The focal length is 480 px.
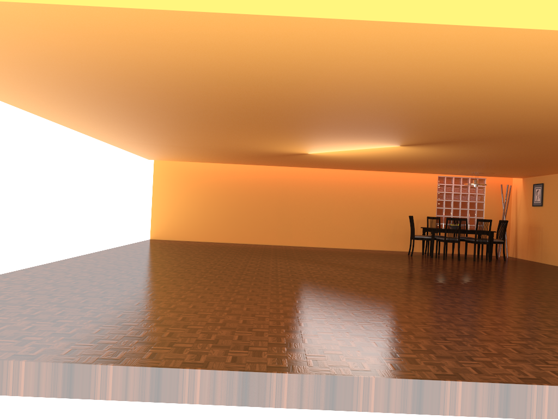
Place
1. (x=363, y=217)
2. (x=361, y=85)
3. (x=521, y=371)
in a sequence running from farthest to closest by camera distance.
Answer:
(x=363, y=217) > (x=361, y=85) > (x=521, y=371)

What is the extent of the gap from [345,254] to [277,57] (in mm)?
6623

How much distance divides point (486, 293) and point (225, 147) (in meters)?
4.27

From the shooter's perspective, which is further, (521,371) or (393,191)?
(393,191)

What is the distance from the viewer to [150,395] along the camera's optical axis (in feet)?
7.61

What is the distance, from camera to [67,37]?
2.78 meters

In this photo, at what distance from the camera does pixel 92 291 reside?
4184 millimetres

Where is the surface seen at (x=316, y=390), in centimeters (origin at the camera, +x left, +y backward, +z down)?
(-18, -232, 87)

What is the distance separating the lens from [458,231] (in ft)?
30.7

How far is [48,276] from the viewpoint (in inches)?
193

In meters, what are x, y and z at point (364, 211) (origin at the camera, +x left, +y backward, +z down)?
(-1.90, -10.74, 0.05)

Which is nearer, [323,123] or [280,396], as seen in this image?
[280,396]

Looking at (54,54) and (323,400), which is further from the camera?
(54,54)

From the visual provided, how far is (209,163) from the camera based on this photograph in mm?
10717

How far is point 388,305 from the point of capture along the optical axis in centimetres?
422

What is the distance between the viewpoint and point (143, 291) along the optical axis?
4.33 meters

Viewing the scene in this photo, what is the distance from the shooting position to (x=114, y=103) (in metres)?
4.57

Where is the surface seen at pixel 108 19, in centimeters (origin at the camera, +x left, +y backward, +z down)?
(87, -248, -97)

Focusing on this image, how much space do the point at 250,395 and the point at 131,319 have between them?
1.26 meters

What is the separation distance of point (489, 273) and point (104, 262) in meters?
5.42

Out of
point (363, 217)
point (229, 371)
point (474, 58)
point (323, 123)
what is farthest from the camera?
point (363, 217)

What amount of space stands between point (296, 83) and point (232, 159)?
19.0 ft

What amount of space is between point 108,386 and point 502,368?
2.02m
